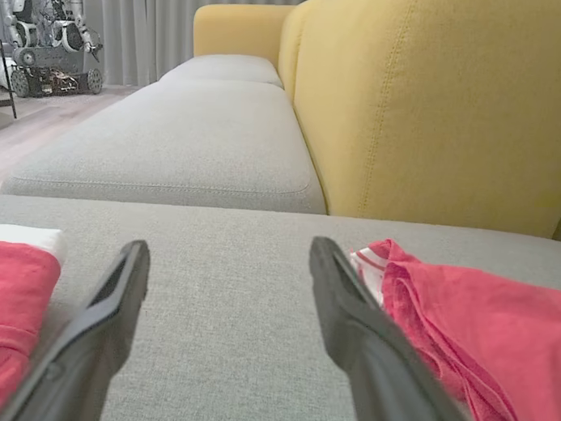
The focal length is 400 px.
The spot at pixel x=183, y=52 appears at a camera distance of 3548 mm.
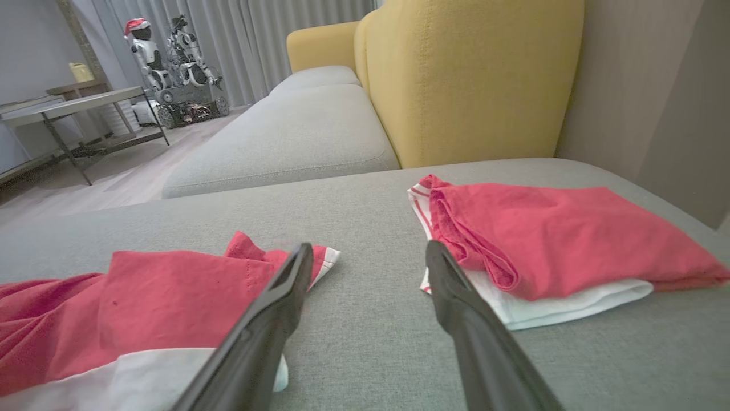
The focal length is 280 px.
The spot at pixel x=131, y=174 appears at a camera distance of 1749 mm.
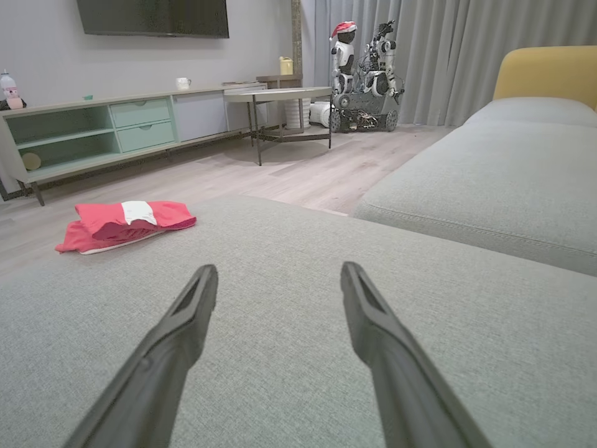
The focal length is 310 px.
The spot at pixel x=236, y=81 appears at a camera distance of 2960 mm.
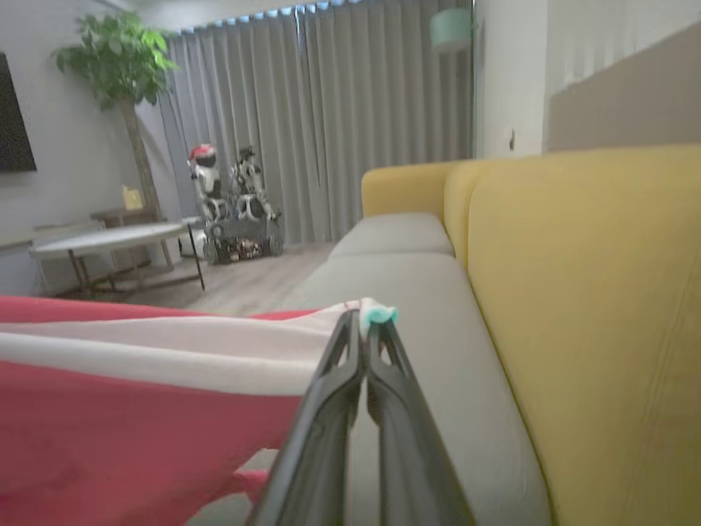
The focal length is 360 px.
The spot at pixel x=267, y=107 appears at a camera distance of 3544 mm.
